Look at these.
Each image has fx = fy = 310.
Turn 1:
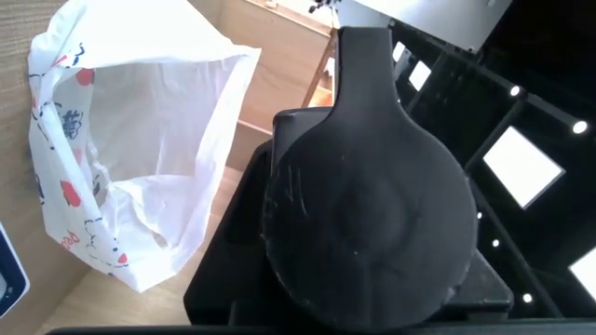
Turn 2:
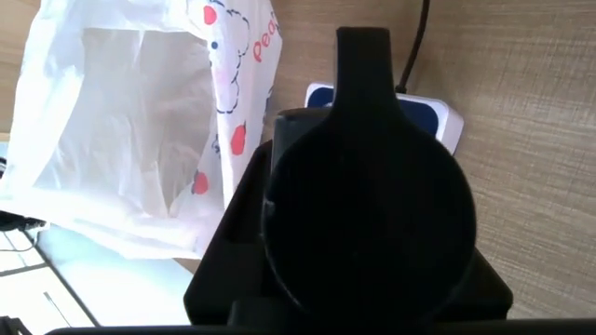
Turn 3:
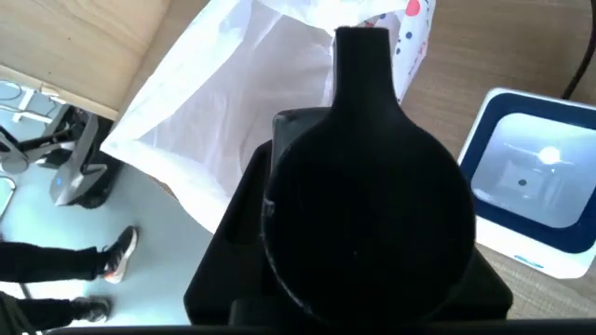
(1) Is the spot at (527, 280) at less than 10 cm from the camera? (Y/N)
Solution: N
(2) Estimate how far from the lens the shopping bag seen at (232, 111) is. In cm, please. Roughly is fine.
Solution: 39 cm
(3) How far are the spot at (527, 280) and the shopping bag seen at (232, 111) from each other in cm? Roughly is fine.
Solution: 35 cm
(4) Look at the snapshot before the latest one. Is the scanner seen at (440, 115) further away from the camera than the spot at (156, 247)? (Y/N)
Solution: N
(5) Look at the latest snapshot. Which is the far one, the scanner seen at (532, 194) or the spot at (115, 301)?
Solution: the spot at (115, 301)
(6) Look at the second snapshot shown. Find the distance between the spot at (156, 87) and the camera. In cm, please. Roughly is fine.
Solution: 38 cm
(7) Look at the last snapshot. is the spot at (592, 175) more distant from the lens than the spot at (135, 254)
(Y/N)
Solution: N
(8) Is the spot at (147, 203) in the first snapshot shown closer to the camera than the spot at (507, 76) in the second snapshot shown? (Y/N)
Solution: N
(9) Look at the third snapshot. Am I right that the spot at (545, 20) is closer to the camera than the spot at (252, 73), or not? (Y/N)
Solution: Y
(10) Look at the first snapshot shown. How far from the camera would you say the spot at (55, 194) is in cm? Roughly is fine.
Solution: 29 cm
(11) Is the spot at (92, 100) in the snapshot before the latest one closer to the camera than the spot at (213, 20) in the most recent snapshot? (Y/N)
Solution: N
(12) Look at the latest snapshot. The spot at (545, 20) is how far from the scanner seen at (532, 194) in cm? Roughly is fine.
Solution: 19 cm
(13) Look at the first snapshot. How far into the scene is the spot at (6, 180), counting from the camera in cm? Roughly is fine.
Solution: 28 cm
